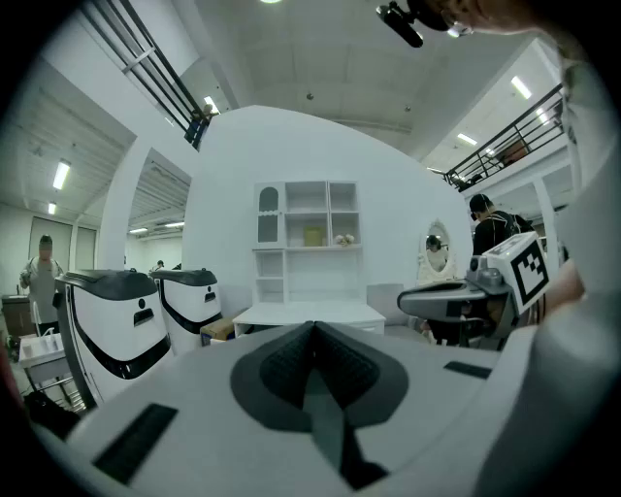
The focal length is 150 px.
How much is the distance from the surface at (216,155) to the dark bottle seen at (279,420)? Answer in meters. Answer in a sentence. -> I can't see the dark bottle here.
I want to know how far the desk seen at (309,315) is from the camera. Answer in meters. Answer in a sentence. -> From where the picture was taken, the desk seen at (309,315) is about 0.96 m away.
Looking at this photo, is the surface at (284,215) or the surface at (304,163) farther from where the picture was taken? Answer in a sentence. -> Depth comparison of the surface at (284,215) and the surface at (304,163): the farther is the surface at (304,163).
